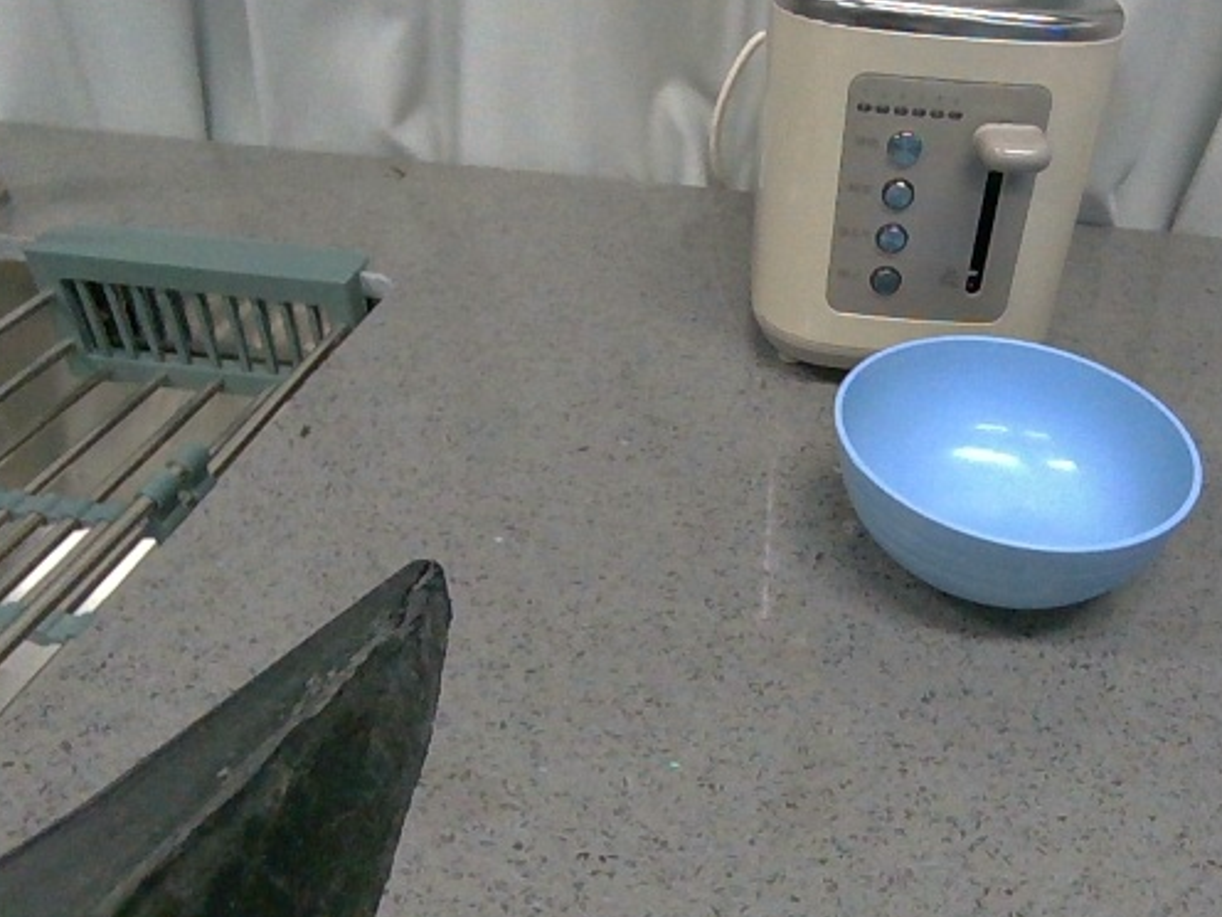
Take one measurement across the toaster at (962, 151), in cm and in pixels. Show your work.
Physical size ≈ 14.3 cm
Opposite edges: (762, 136), (1086, 161)
Size in the image = √((1086 - 762)² + (161 - 136)²) = 325 px
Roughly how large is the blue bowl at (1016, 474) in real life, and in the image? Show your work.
Physical size ≈ 13.0 cm
Opposite edges: (843, 472), (1201, 472)
Size in the image = 1201 - 843 = 358 px
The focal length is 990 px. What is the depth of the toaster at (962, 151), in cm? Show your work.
Depth = focal length · physical size / size in the image = 990 · 14.3 / 325 = 43.6 cm
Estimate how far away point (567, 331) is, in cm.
52.9
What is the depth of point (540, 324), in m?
0.535
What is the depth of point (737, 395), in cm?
48.4
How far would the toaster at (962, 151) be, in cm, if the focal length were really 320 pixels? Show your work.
Depth = focal length · physical size / size in the image = 320 · 14.3 / 325 = 14.1 cm
